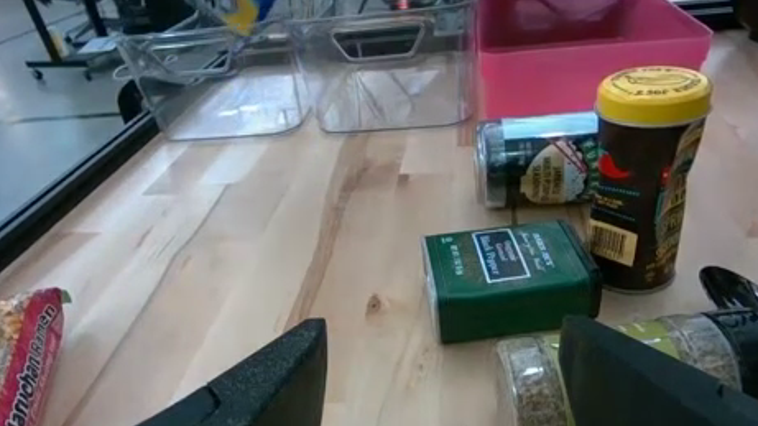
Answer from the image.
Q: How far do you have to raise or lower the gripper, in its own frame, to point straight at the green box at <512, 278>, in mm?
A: 48 millimeters down.
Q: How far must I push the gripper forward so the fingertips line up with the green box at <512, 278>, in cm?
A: Roughly 14.1 centimeters.
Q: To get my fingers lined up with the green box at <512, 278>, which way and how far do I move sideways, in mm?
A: 45 millimeters right.
